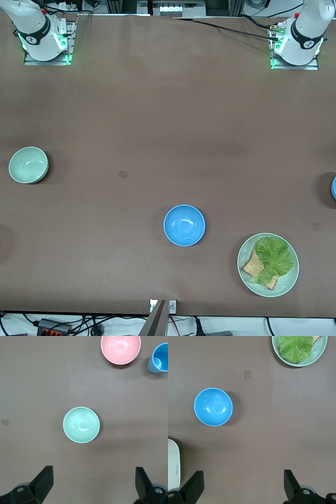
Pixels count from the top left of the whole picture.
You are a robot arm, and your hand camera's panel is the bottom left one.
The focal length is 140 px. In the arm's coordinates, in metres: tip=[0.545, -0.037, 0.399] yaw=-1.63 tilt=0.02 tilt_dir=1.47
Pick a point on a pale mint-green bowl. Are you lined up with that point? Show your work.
Pale mint-green bowl: pixel (81, 424)
Spot straight below the gripper: (103, 422)
Error right in the picture ≈ -0.086 m
Error up in the picture ≈ -0.008 m
Picture right, in the arm's axes = (cos(yaw), sin(yaw)) = (cos(-1.63), sin(-1.63)) = (-0.059, -0.998)
Picture up, in the arm's axes = (-sin(yaw), cos(yaw)) = (0.998, -0.059)
Move = error right · picture right + error up · picture up = -0.086 · (-0.059, -0.998) + (-0.008) · (0.998, -0.059) = (-0.003, 0.086) m
Goal = tip + move = (0.545, -0.037) + (-0.003, 0.086) = (0.542, 0.049) m
Length of the move = √((-0.003)² + 0.086²) = 0.086 m
Lined up (within 0.02 m)? 0.086 ≥ 0.02, so no
